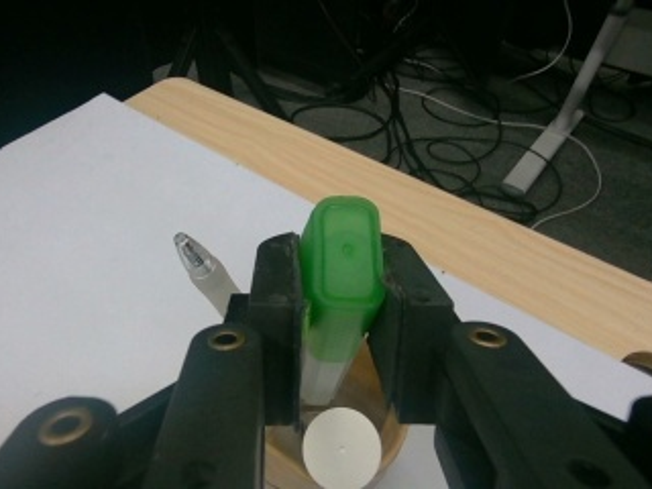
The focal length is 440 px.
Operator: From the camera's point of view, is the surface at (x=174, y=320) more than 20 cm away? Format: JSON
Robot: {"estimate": true}
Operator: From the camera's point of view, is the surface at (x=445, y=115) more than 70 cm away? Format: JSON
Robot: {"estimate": true}
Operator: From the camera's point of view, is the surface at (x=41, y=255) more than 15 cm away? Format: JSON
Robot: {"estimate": true}
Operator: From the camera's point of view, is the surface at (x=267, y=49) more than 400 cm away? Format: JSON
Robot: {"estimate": false}
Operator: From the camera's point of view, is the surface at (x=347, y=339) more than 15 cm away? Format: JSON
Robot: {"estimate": false}
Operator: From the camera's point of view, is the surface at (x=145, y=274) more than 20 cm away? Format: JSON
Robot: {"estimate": true}
